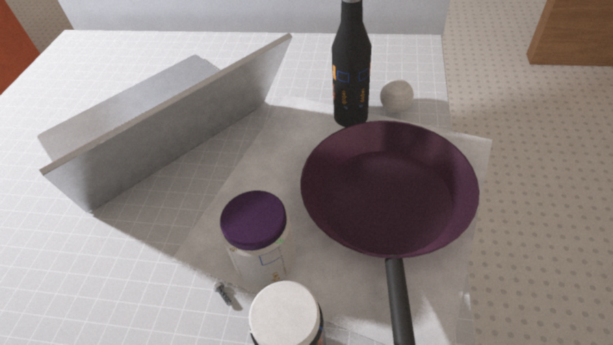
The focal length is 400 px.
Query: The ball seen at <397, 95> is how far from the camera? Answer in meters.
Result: 0.669 meters.
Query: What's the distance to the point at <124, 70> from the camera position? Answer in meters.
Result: 0.861 meters.
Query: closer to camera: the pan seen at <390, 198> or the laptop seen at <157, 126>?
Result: The laptop.
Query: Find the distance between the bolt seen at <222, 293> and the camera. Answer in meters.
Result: 0.507 meters.
